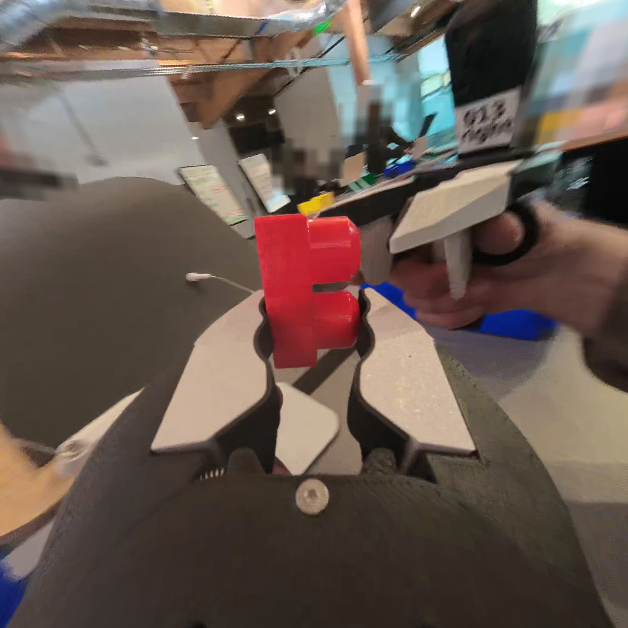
From where the picture was taken, point column 600, row 160 is about 1173 mm away.
The distance of point column 303, row 373 from point column 173, row 131 is about 4911 mm.
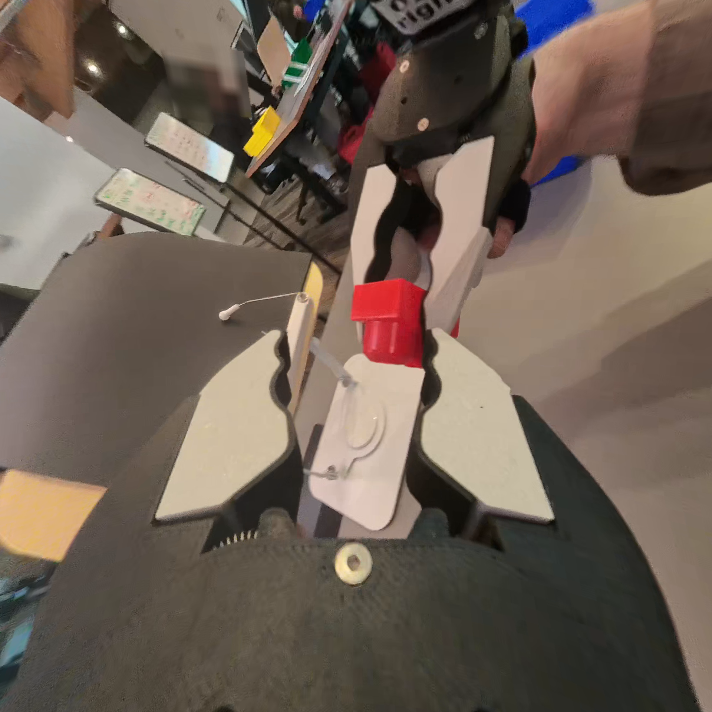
From where the picture was taken, point column 362, row 406 is about 434 mm away.
The distance of point column 362, row 406 from point column 27, row 488 is about 345 mm.
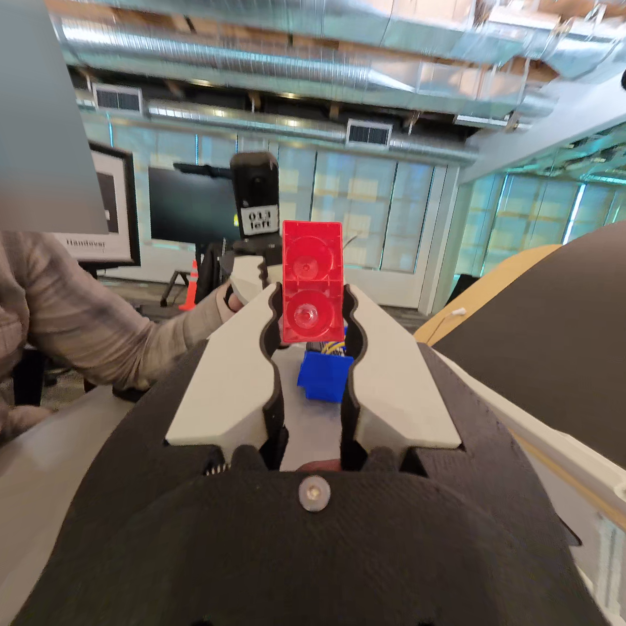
From where the picture was taken, point column 223, row 120 is about 4077 mm away.
The distance of point column 447, row 190 from point column 568, row 261 is about 5449 mm.
